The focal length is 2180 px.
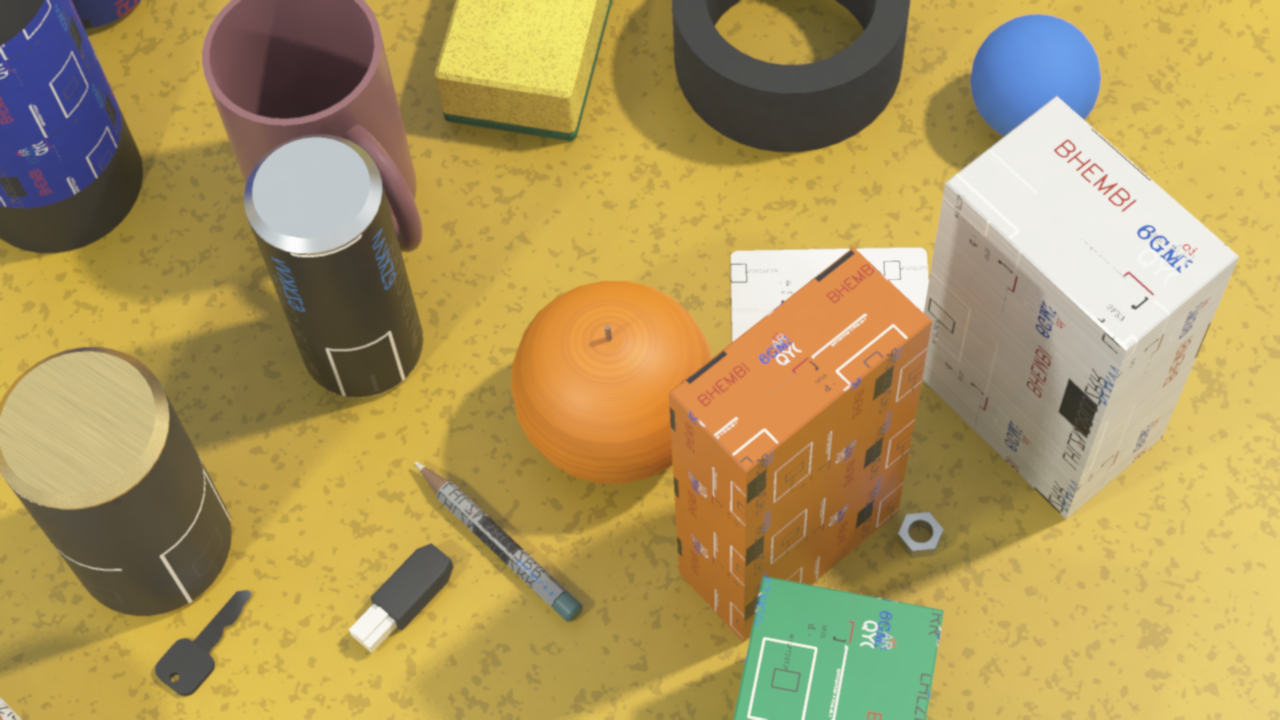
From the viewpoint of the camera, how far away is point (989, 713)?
865mm

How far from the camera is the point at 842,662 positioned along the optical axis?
0.788 metres

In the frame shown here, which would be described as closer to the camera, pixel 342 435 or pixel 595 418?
pixel 595 418

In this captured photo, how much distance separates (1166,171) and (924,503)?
0.647 ft

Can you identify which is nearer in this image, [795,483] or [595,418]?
[795,483]

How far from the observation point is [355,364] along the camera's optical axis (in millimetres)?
905

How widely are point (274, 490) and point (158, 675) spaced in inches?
3.60

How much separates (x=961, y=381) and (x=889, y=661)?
0.155m

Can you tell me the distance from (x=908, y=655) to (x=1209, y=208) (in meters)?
0.292

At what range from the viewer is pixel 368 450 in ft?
3.040

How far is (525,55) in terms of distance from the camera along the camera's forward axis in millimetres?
968

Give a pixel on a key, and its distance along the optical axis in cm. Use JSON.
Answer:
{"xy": [199, 650], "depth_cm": 88.6}

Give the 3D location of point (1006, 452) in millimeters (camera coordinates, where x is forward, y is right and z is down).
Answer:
(906, 152, 38)

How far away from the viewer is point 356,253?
2.731ft

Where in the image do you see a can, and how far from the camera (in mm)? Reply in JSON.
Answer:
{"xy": [335, 263], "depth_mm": 831}

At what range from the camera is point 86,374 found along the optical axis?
31.91 inches

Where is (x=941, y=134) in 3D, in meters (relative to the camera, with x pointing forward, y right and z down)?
(0.987, 0.137, -0.102)

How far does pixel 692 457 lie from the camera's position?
770 mm
